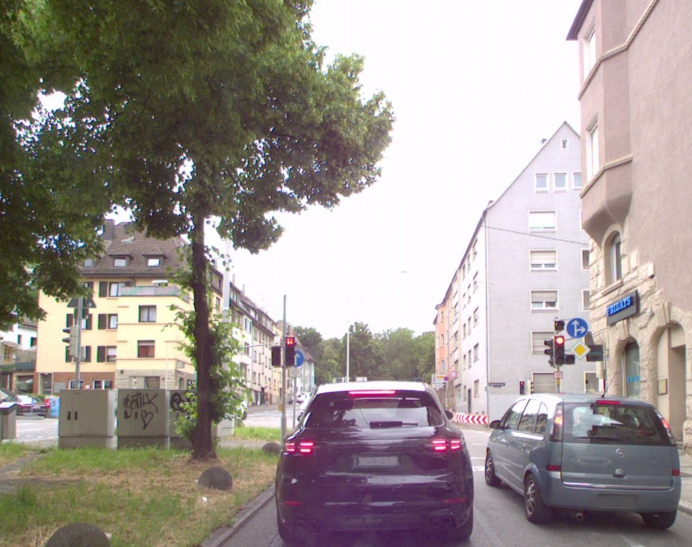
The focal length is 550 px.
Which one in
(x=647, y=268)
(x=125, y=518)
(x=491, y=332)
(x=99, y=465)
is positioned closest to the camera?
(x=125, y=518)

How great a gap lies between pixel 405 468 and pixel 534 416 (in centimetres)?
272

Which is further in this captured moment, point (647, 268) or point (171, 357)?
point (171, 357)

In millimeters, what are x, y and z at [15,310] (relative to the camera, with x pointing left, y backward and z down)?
(5578, -9651, 686)

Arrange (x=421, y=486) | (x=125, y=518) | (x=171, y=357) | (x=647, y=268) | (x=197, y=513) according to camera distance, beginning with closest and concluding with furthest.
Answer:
(x=421, y=486), (x=125, y=518), (x=197, y=513), (x=647, y=268), (x=171, y=357)

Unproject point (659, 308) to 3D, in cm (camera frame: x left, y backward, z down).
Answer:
(-764, -1310, 84)

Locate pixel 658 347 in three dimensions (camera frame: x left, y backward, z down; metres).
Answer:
(-8.00, -13.57, 1.84)

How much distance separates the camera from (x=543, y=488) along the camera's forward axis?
5.94 meters

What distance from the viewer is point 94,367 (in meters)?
51.0

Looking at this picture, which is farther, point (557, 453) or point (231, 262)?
point (231, 262)

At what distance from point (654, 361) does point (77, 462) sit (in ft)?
43.7

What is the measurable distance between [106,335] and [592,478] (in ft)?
171

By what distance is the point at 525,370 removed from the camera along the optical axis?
34917 millimetres

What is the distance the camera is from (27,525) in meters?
4.88

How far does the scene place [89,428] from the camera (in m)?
12.4

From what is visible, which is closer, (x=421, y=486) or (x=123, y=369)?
(x=421, y=486)

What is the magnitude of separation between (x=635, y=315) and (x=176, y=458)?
479 inches

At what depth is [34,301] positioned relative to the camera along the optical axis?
948cm

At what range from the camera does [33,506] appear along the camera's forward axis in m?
5.60

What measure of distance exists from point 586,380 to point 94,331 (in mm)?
42560

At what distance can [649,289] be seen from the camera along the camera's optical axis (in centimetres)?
1382

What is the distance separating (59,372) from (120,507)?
51171mm

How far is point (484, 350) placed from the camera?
1477 inches
